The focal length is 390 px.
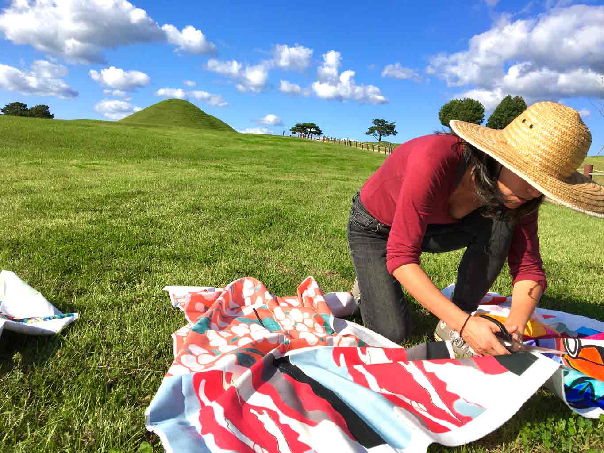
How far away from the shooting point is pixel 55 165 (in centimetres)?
1250

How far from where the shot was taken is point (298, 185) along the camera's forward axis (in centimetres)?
1209

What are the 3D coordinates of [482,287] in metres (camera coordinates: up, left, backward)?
(-0.47, -1.38, -3.02)

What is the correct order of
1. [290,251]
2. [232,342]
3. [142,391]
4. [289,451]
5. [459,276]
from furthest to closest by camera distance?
[290,251]
[459,276]
[232,342]
[142,391]
[289,451]

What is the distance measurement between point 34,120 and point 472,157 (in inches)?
1462

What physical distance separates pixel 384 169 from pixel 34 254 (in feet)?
11.6

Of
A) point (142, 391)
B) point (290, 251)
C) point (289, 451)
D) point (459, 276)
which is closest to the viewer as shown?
point (289, 451)

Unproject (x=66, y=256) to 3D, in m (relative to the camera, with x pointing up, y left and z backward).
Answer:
(-0.30, 2.36, -3.95)

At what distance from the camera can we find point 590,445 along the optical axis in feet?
6.31

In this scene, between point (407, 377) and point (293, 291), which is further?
point (293, 291)

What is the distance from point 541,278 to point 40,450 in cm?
297

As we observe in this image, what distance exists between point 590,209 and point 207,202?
6.40m

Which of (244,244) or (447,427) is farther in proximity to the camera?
(244,244)

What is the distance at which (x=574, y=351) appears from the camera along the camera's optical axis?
2.61 m

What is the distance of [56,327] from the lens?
8.32 feet

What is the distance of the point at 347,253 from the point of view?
502cm

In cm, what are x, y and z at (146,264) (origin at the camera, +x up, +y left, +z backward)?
(-38, 156, -395)

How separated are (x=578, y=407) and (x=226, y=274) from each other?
292 cm

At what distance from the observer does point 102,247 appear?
14.1 feet

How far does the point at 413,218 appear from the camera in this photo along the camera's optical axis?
222cm

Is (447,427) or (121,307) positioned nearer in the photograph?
(447,427)

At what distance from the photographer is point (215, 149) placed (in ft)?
82.0

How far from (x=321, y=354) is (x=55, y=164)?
13308 mm
